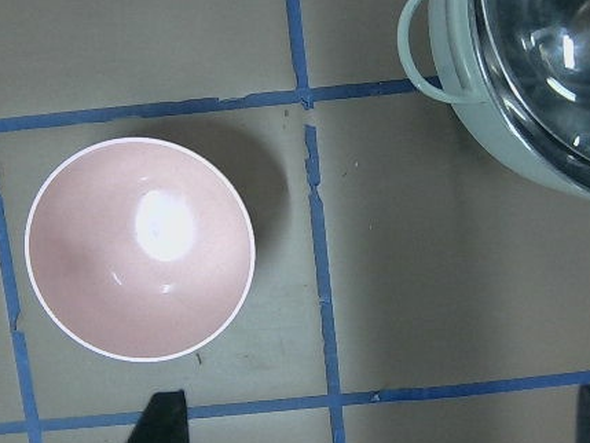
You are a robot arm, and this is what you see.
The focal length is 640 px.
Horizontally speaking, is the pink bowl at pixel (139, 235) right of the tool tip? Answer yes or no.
no
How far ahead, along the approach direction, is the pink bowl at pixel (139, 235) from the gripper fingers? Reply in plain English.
The along-axis distance from the fingertips to the pink bowl at pixel (139, 235) works out to 30.8 centimetres.
